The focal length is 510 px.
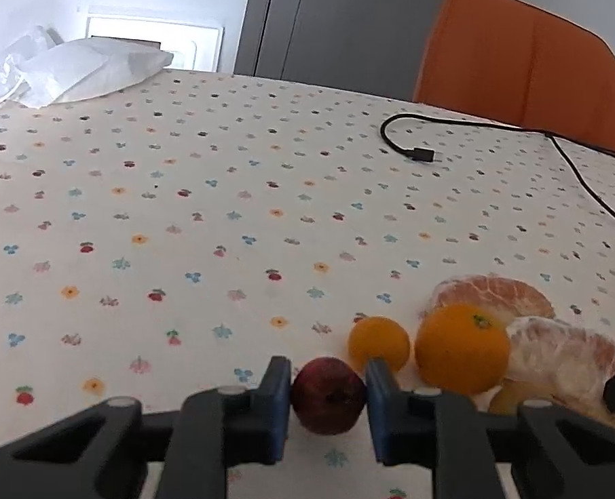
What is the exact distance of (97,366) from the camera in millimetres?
171

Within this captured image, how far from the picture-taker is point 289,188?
311 mm

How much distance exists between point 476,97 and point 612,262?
46.4 centimetres

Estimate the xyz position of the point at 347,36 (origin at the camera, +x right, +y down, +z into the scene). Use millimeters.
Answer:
(133, -743, 1654)

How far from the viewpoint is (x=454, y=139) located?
470mm

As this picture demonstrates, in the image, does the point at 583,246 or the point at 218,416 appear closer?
the point at 218,416

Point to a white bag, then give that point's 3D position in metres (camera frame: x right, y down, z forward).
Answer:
(94,72), at (-0.167, -0.136, 0.351)

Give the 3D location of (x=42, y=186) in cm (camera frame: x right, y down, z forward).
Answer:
(-14.8, -3.5, 25.3)

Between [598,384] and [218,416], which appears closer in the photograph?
[218,416]

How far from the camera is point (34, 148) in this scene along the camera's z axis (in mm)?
284

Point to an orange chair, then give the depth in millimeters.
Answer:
(531,69), 781 millimeters

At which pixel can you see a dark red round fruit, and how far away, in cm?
[328,403], 13.5 cm

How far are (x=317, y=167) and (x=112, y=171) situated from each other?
138 mm

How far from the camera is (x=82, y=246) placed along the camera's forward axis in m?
0.222

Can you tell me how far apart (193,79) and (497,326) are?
1.206 feet

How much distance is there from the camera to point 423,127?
475 millimetres

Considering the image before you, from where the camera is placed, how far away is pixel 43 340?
0.566 feet

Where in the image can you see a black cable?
(474, 123)

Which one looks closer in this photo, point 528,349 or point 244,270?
point 528,349

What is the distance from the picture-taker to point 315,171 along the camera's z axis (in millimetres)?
339

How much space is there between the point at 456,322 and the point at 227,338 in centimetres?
9.0
